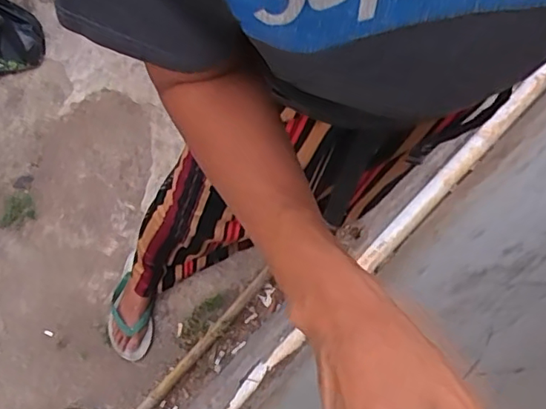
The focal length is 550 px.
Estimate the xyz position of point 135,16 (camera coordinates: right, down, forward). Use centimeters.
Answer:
(-8.0, -10.8, 30.5)

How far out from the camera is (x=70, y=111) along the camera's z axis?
4.396 ft

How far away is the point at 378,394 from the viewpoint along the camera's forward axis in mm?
250

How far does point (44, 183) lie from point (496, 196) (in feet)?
3.236

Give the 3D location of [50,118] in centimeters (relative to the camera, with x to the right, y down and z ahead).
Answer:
(-56.9, -22.0, 132.5)

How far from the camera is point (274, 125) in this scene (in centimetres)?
35.1

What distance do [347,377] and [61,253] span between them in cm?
113.6

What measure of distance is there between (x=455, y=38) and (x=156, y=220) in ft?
2.387

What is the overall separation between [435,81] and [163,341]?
1022 mm

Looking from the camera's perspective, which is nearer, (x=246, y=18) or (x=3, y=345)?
(x=246, y=18)

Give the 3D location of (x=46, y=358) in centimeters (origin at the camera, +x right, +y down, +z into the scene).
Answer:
(-52.5, 35.7, 119.9)

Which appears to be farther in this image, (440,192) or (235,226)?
(440,192)

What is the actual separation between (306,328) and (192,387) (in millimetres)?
1002

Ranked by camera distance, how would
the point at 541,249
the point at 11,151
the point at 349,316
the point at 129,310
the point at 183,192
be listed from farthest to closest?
the point at 11,151 → the point at 129,310 → the point at 183,192 → the point at 541,249 → the point at 349,316

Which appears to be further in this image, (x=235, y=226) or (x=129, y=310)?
(x=129, y=310)

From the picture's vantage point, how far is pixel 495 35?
1.055 feet

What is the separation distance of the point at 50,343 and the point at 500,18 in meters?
1.182

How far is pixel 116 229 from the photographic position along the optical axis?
129.7 cm

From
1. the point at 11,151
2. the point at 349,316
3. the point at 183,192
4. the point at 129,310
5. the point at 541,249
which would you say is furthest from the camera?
the point at 11,151

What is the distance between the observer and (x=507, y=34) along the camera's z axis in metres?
0.322

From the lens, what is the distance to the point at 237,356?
1.214m

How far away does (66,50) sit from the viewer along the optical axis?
1.383 meters

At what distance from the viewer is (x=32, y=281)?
4.078 ft
